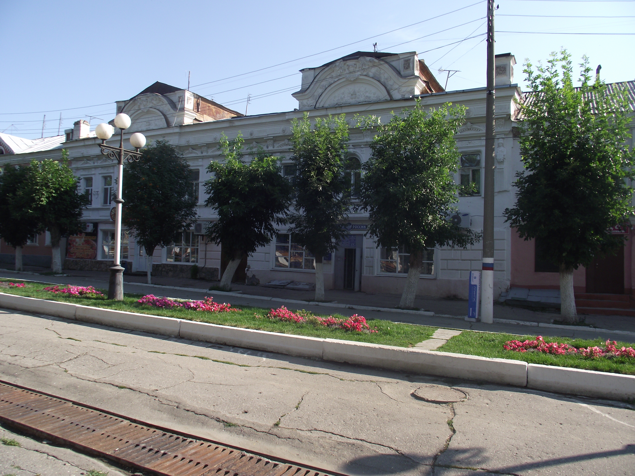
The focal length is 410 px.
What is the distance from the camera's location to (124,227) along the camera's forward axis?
2277cm

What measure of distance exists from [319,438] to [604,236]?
10.9 meters

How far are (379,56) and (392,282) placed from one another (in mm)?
10449

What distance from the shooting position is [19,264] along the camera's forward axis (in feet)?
77.0

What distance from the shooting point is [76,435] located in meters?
4.21

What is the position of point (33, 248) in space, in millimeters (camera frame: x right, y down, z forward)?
(-20170, 738, 29234)

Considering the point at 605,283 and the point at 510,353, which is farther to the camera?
the point at 605,283

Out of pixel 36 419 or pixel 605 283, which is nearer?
pixel 36 419

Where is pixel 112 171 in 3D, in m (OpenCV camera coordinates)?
(-13.23, -4.27, 26.59)

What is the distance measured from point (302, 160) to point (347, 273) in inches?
268

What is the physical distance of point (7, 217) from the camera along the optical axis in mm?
22562

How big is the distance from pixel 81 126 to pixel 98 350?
28699mm

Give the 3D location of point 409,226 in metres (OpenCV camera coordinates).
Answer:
(2.81, -0.36, 12.59)

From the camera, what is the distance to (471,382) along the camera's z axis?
6.16 meters

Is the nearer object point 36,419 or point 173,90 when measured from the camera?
point 36,419

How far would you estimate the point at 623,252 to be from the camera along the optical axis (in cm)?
1498

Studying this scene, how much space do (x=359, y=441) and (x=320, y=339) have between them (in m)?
3.23

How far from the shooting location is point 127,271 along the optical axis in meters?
24.2

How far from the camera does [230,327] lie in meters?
8.32

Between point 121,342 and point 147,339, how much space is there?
51 cm

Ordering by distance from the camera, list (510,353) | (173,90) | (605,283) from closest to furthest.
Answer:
(510,353) < (605,283) < (173,90)

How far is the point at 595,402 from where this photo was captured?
5.43 meters

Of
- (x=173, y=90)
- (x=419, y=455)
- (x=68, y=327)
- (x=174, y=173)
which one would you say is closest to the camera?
(x=419, y=455)
